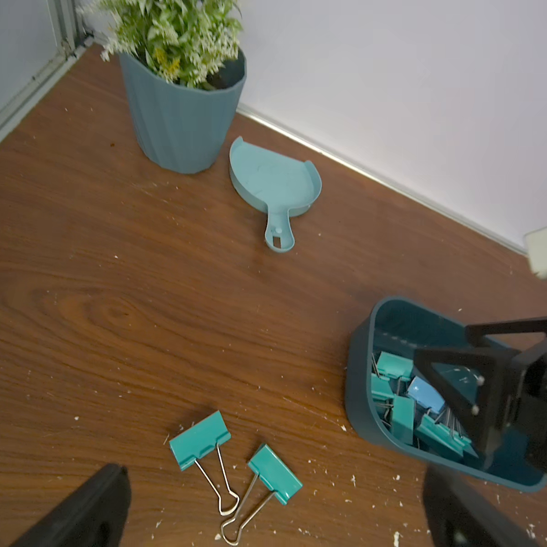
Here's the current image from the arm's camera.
the teal binder clip at column 208, row 434 horizontal side vs hand = Left.
the light-teal dustpan at column 278, row 183 offset from the fingertips along pointing direction = 42.5 cm.
forward reach from the fingertips to the teal binder clip at column 208, row 434 = 13.9 cm.
the light-teal dustpan at column 278, row 183 left-right relation to gripper = Right.
Image up/down needed from the tool axis for the light-teal dustpan at column 278, row 183 = Up.
